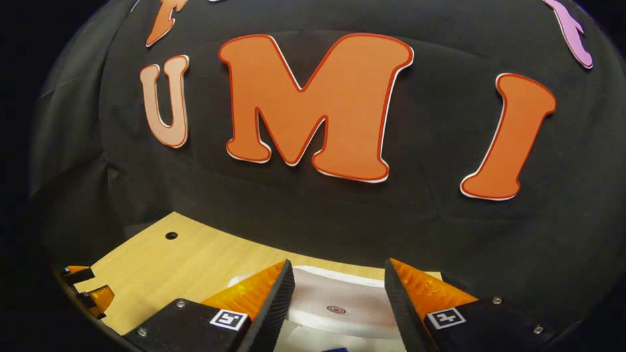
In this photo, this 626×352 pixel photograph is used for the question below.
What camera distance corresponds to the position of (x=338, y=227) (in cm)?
49.5

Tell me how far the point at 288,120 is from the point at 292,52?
14.1 cm

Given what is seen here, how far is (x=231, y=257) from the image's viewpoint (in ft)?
2.03

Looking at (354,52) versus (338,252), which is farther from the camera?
(338,252)

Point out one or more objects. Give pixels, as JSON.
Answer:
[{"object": "lid", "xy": [335, 303]}]

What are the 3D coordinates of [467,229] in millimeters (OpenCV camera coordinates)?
(355, 145, 385)

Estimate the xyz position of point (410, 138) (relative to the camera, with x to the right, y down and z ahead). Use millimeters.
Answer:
(161, -71, 323)

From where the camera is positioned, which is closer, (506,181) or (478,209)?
(506,181)

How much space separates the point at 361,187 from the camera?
40.8 centimetres

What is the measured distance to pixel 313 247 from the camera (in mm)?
581

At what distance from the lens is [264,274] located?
125mm

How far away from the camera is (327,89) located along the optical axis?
31.6 cm

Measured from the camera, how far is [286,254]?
25.47 inches

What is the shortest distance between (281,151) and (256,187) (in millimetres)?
143

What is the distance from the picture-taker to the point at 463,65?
0.22 m

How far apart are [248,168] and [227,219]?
0.28 meters

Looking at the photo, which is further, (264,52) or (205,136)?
(205,136)

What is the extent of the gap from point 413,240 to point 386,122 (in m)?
0.33
